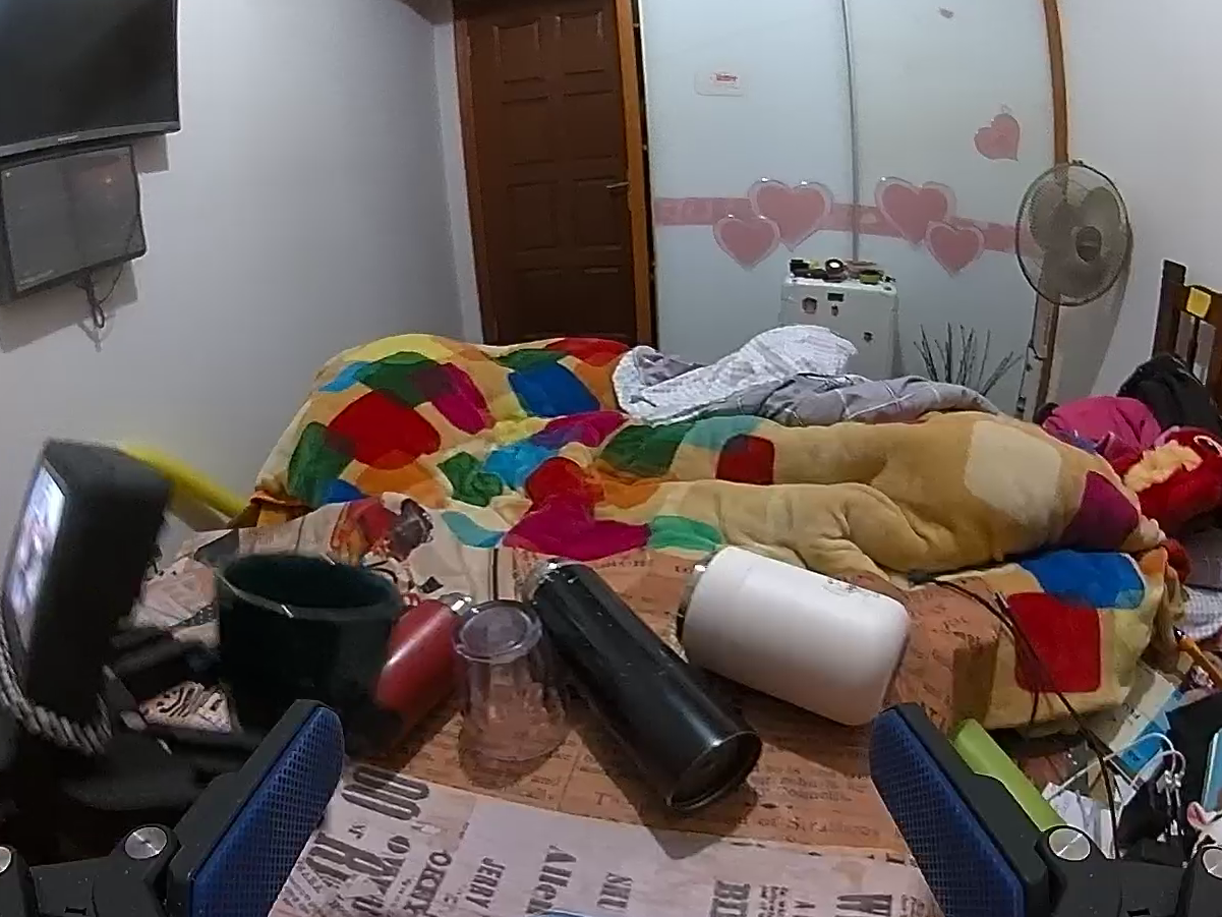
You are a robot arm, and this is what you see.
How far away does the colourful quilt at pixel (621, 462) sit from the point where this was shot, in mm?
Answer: It's 900 millimetres away.
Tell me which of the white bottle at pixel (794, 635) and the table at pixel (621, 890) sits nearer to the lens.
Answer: The table is the nearer one.
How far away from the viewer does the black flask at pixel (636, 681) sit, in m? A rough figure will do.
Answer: Close to 0.35 metres.
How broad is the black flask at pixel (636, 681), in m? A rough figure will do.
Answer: Roughly 0.06 metres.
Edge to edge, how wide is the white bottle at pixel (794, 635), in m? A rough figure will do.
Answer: The white bottle at pixel (794, 635): about 0.08 metres.
